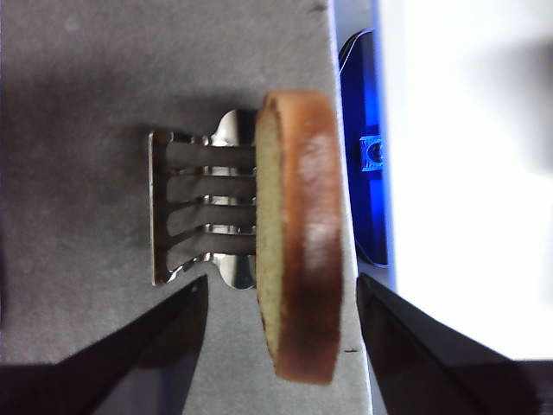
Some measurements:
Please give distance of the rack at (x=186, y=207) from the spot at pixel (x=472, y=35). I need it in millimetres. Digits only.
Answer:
206
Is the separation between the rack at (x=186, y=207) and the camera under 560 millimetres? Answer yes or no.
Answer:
yes
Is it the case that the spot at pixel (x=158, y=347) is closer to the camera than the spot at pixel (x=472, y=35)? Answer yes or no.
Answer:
yes
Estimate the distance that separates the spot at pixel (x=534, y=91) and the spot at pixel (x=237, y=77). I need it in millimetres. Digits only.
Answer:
195
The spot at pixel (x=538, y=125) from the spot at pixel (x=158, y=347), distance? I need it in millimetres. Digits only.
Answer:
278
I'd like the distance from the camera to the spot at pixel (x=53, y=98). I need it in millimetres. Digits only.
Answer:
255
